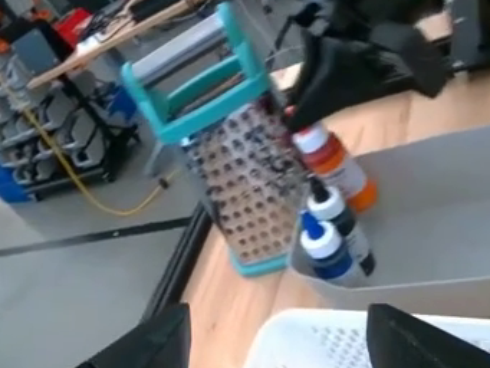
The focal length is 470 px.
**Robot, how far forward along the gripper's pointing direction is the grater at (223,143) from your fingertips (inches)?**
13.1 in

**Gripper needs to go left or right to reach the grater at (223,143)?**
left

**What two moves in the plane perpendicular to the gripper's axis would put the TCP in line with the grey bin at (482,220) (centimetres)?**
right: 20.6 cm / down: 6.4 cm

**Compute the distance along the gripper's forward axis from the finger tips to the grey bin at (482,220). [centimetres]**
30.2 cm

